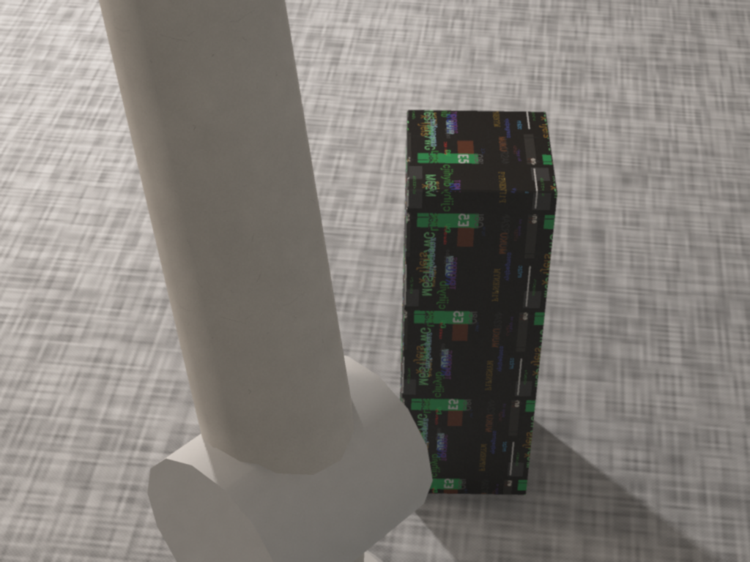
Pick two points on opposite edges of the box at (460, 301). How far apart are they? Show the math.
Physical size ~ 7.3 cm
Endpoints: (402, 300), (545, 303)
Apparent size = sqrt((545 - 402)**2 + (303 - 300)**2) = 143 px
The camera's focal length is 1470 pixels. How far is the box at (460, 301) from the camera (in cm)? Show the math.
Distance = focal length * physical size / apparent size = 1470 * 7.3 / 143 = 75.0 cm
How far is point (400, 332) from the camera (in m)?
0.944
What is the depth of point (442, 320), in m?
0.753
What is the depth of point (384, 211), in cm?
104.7
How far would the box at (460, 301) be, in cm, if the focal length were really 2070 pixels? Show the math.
Distance = focal length * physical size / apparent size = 2070 * 7.3 / 143 = 105.7 cm
